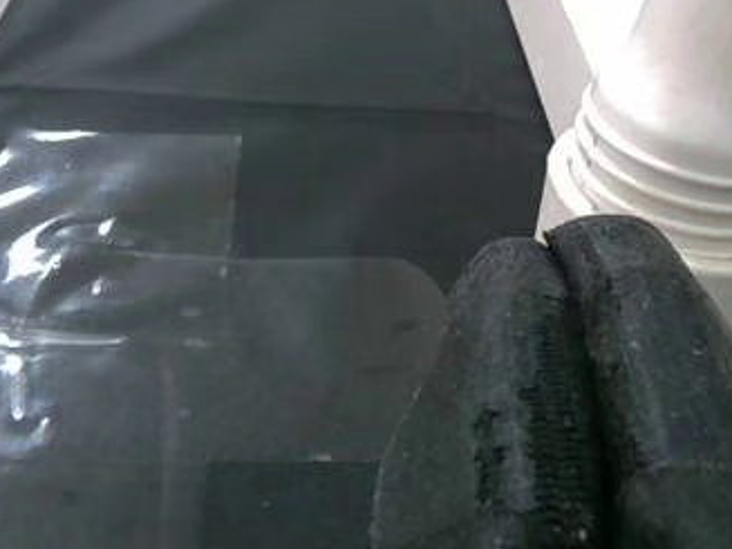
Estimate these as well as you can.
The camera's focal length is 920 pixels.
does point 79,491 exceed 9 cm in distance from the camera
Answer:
Yes.
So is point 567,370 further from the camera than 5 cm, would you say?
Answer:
Yes.
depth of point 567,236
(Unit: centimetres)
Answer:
~8.5 cm.
